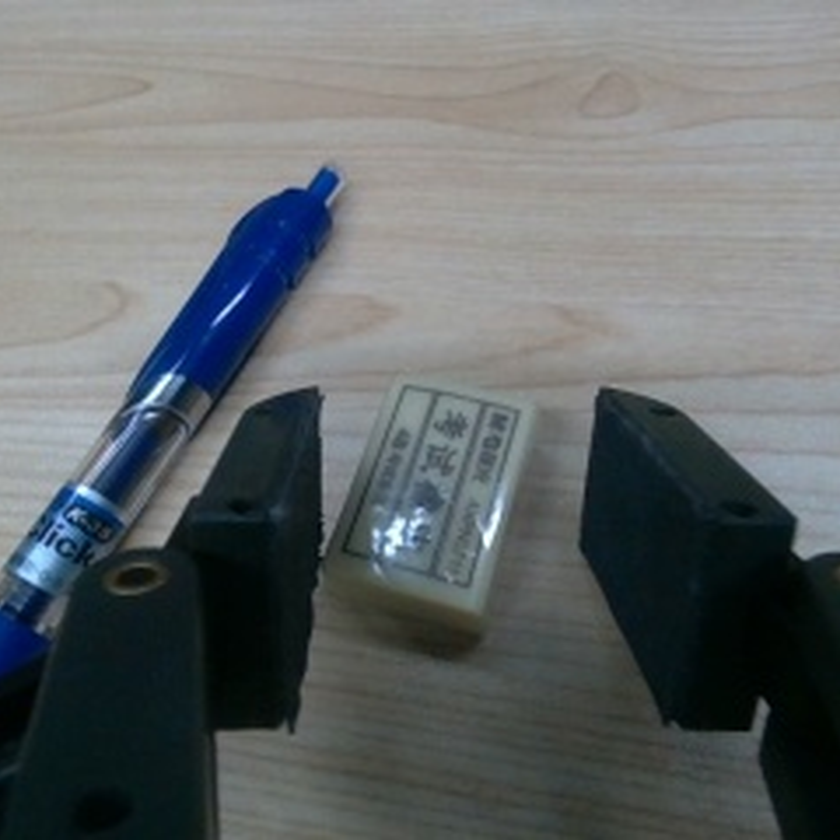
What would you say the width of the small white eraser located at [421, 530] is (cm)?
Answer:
around 2.1 cm
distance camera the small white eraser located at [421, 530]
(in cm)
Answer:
around 10.0 cm
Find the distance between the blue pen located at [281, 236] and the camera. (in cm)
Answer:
around 13.5 cm
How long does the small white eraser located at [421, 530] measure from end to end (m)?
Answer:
around 0.033 m
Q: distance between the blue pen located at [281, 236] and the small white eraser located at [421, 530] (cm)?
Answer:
around 6.3 cm
